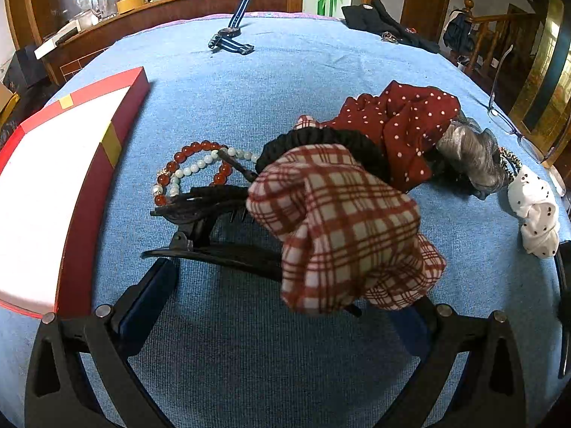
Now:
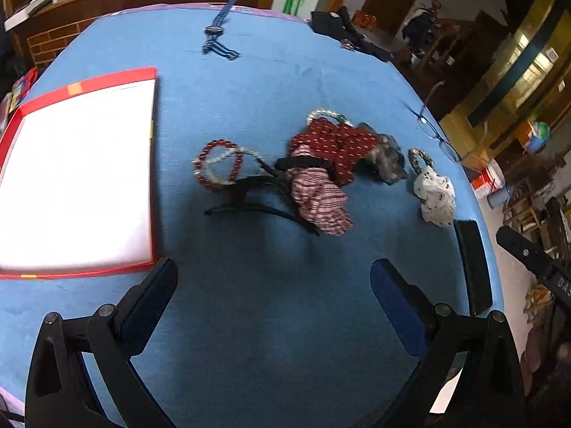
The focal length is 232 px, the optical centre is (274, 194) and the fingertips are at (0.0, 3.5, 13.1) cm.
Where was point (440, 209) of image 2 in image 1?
[549, 231]
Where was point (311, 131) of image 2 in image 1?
[344, 111]
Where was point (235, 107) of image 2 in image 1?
[239, 102]
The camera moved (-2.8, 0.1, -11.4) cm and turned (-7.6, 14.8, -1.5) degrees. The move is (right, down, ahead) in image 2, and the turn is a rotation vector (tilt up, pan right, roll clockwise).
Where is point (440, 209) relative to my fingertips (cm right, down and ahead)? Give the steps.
Same point in image 1: (549, 231)
Lens distortion: too large to triangulate
Depth by eye ≈ 25.4 cm
Right of the camera ≈ 22.4 cm
Down from the camera ≈ 2.1 cm
From the fingertips = (right, down, depth) - fingertips = (22.4, 2.1, 25.4) - (0.0, 3.5, 13.1) = (22.4, -1.4, 12.3) cm
Would closing now pinch that exact spot? no
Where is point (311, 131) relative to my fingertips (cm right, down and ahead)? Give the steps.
Same point in image 1: (344, 111)
Lens distortion: small
Corrected for the turn = (344, 111) rotated by (7.6, -14.8, 1.5) degrees = (287, 80)
Disparity in y = 80 - 131 = -51 px
Pixels from centre = 80 - 194 = -114 px
Depth = (focal length × move down - pixels from centre × move ahead) / disparity = (232 × 0.1 - (-114) × (-11.4)) / (-51) = (23.2 - 1299.6) / (-51) = -1276.4 / (-51) = 25.0 cm
Right of the camera ≈ 4.1 cm
Down from the camera ≈ -7.0 cm
From the fingertips = (right, down, depth) - fingertips = (4.1, -7.0, 25.0) - (0.0, 3.5, 13.1) = (4.1, -10.5, 11.9) cm
Would closing now pinch that exact spot? no
